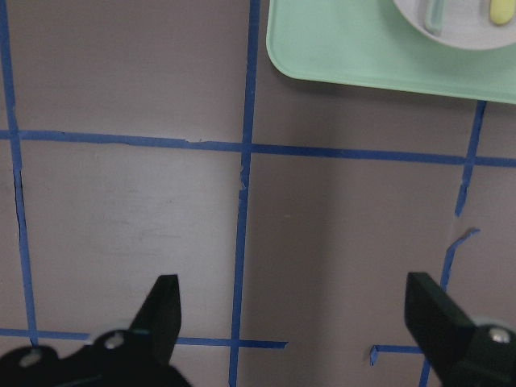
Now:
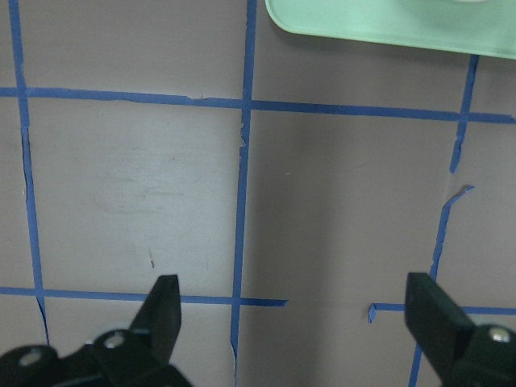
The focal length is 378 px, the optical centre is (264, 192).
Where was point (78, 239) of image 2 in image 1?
[73, 281]
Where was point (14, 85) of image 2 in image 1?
[6, 128]
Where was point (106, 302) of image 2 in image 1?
hidden
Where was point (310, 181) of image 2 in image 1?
[310, 224]
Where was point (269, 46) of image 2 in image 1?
[270, 89]
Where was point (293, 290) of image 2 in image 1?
[293, 332]
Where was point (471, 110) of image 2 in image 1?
[477, 154]
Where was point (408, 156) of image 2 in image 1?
[412, 200]
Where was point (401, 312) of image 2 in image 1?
[404, 354]
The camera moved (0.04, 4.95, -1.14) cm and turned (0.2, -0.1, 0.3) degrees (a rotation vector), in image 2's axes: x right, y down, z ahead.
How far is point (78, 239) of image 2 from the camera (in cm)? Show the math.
Match in image 1: (73, 281)
Lens distortion: small
With the camera's turn undone = (73, 281) rotated by (-0.2, 0.1, -0.3) degrees = (74, 283)
Shift in y = 283 − 239 = 44 px
Pixels from centre = 283 − 192 = 91 px
Depth = (focal length × move down − pixels from centre × move ahead) ÷ shift = (378 × 4.95 − 91 × (-1.14)) ÷ 44 = (1871.1 − (-103.74)) ÷ 44 = 1974.84 ÷ 44 = 44.9 cm
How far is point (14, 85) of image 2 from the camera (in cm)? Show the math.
Match in image 1: (6, 128)
Lens distortion: small
With the camera's turn undone = (6, 128) rotated by (-0.2, 0.1, -0.3) degrees = (7, 131)
Shift in y = 131 − 85 = 46 px
Pixels from centre = 131 − 192 = -61 px
Depth = (focal length × move down − pixels from centre × move ahead) ÷ shift = (378 × 4.95 − (-61) × (-1.14)) ÷ 46 = (1871.1 − 69.54) ÷ 46 = 1801.56 ÷ 46 = 39.2 cm
